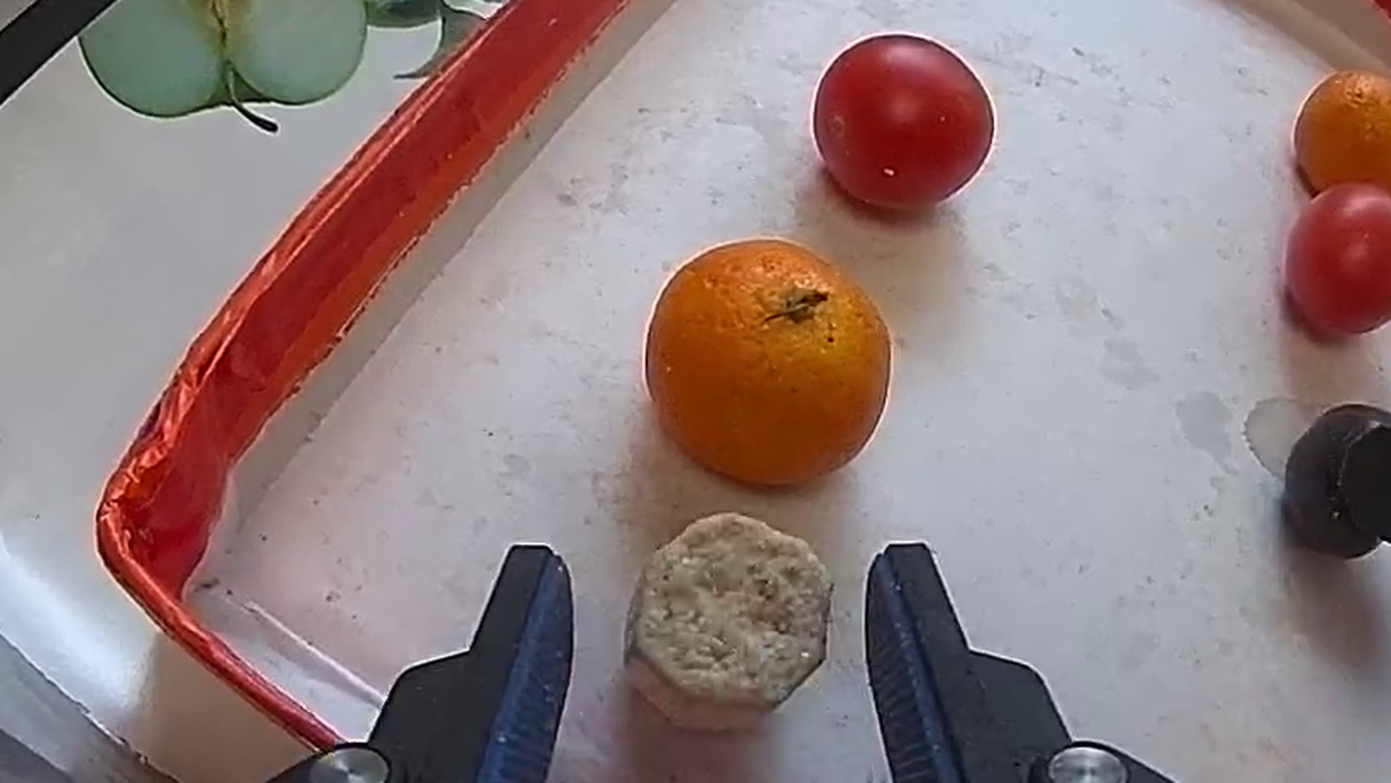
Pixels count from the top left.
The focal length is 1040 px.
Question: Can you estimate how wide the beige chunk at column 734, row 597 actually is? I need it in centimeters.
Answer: 2.3

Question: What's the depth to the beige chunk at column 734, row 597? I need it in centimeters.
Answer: 11.8

